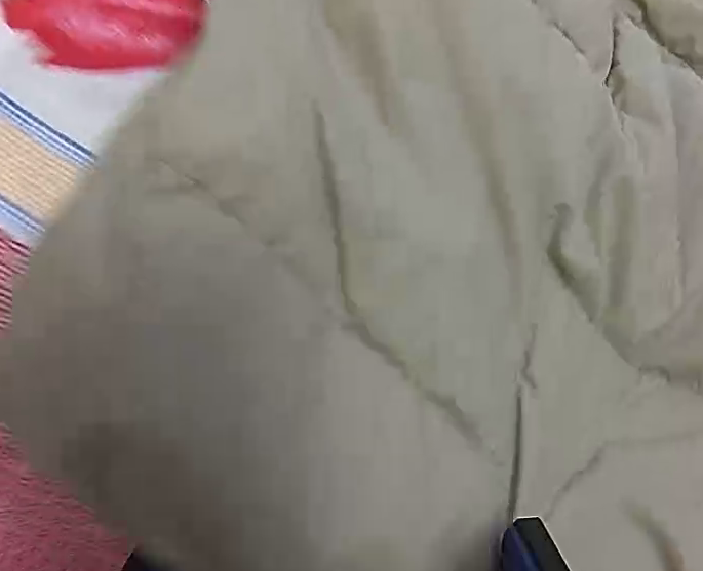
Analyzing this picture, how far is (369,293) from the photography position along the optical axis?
0.152 meters

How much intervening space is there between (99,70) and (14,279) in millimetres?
64

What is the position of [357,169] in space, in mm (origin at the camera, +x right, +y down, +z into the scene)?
(2, -29, 157)

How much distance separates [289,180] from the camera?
150 mm

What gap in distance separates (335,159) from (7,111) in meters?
0.091

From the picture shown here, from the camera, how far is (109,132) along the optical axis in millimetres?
163

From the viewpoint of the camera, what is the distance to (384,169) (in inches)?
6.30

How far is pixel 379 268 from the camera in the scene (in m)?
0.154

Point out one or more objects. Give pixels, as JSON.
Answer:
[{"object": "quilted khaki jacket", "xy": [496, 242]}]

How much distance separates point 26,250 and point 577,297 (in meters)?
0.157

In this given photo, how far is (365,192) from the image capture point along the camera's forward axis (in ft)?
0.511

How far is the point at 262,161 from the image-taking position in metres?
0.148

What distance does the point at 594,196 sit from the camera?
0.188 metres

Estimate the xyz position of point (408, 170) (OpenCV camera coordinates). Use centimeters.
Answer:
(1.5, -3.0, 16.3)
